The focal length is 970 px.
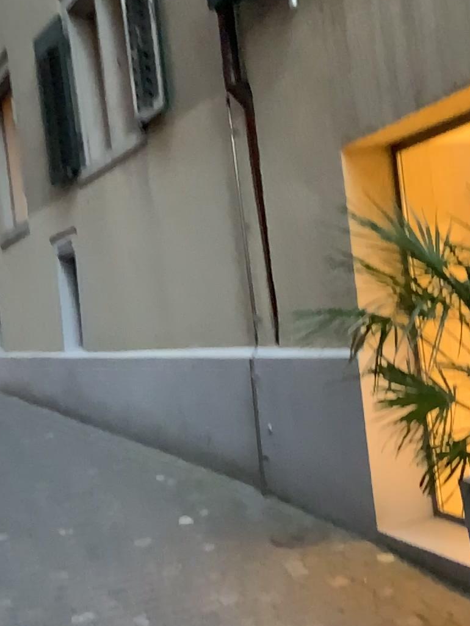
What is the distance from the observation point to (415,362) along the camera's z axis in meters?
2.63

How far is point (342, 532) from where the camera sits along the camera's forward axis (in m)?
4.70

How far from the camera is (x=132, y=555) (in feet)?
15.1

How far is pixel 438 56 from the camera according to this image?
142 inches

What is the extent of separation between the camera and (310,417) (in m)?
4.87

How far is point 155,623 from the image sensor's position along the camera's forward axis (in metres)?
3.71

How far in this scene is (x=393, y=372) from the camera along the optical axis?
269 centimetres

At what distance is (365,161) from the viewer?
4.42m

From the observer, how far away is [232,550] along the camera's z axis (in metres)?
4.55
